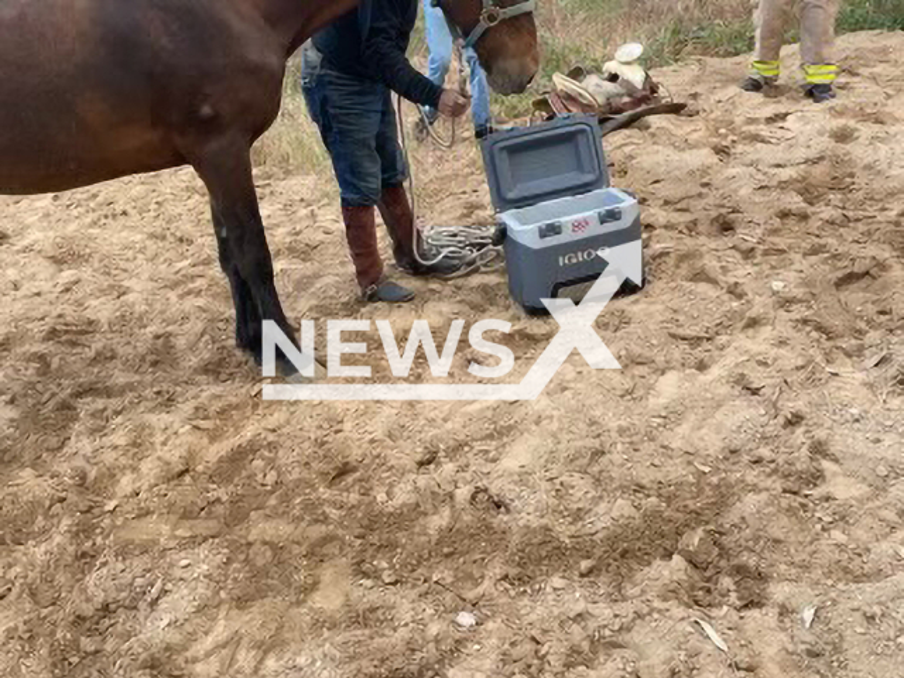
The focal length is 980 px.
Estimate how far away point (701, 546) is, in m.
2.508
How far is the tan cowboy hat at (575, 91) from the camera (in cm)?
585.5
